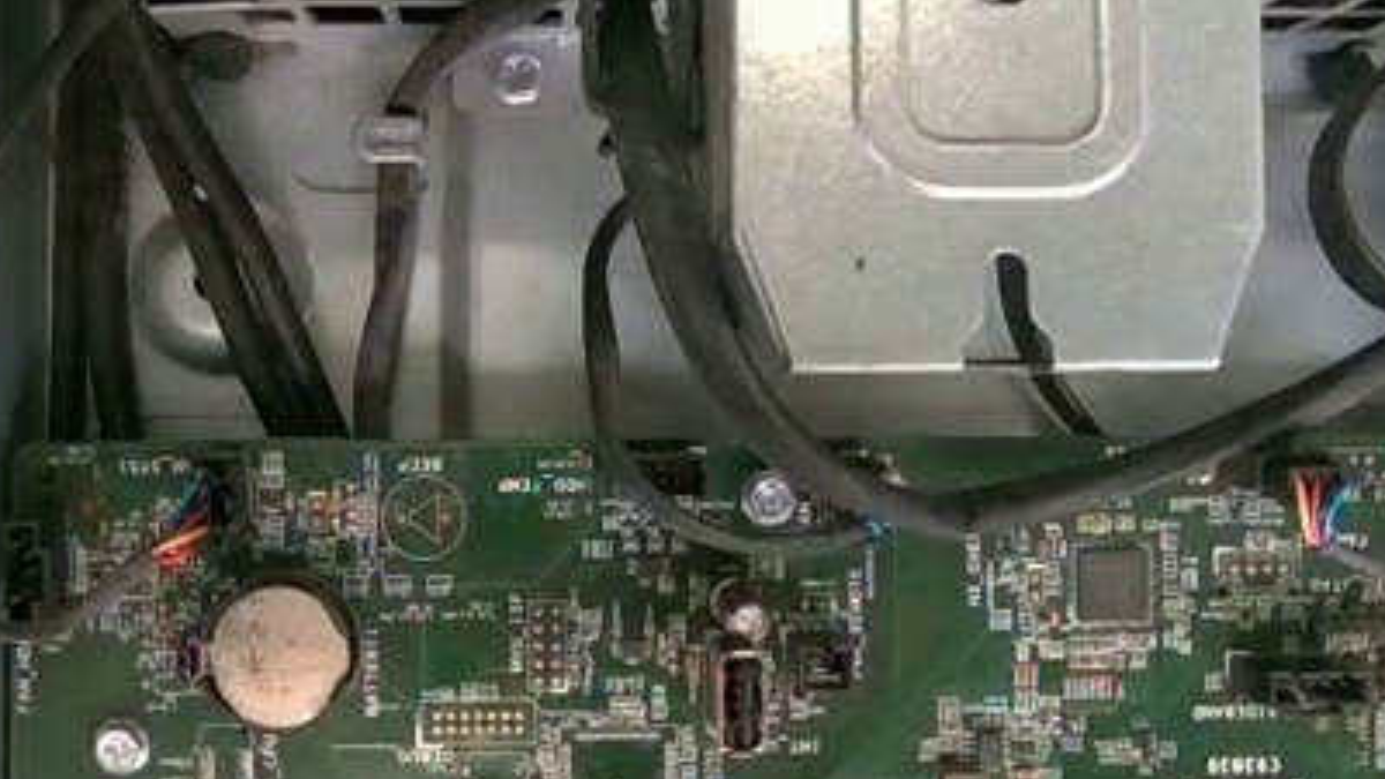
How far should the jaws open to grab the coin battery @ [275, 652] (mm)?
I'd put it at 22 mm.
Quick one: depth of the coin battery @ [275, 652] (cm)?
Depth: 19.4 cm.
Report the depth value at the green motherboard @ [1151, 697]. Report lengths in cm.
Its depth is about 20.4 cm.
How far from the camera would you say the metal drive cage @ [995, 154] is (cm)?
That's 12.2 cm.
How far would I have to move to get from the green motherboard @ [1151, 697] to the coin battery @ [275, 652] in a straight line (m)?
About 0.129 m apart.
